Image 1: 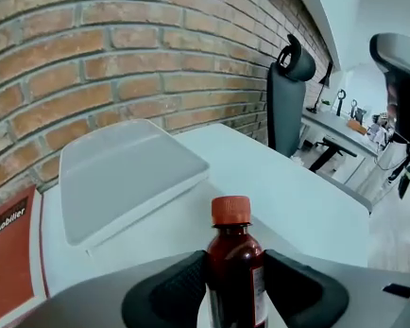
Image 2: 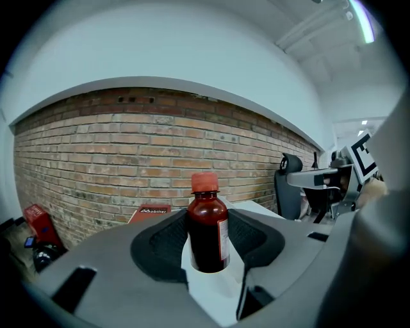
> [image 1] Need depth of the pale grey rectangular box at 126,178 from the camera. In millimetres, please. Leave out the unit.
184
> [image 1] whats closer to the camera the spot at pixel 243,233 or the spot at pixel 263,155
spot at pixel 243,233
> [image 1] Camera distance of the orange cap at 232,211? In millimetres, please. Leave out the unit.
98
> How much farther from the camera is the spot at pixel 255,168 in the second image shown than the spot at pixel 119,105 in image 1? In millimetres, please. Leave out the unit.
369
